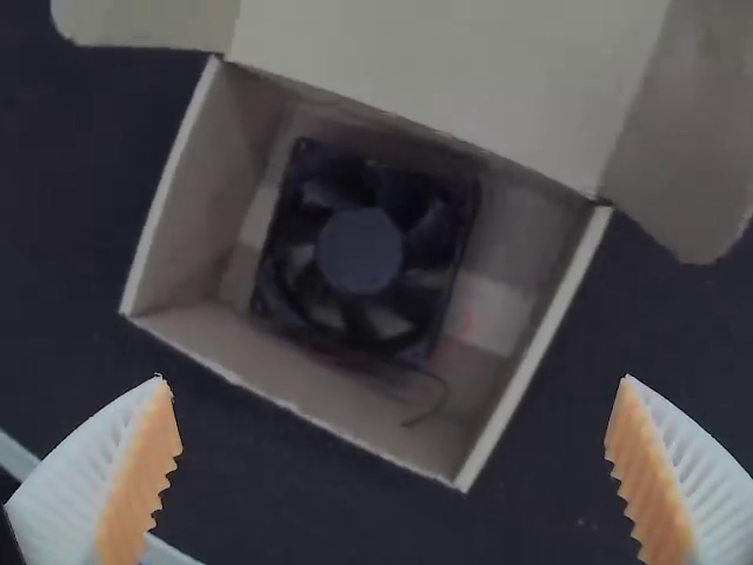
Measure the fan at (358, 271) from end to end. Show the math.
Actual size: about 9.8 cm
Endpoints: (336, 353), (387, 165)
Size in pixels = sqrt((387 - 336)^2 + (353 - 165)^2) = 195 px
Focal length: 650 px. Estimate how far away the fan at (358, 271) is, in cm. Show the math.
Depth = focal length * actual size / size in pixels = 650 * 9.8 / 195 = 32.7 cm
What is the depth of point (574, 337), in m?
0.32
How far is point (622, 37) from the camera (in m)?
0.20
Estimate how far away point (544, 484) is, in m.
0.33
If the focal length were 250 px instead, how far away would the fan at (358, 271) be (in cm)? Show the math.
Depth = focal length * actual size / size in pixels = 250 * 9.8 / 195 = 12.6 cm
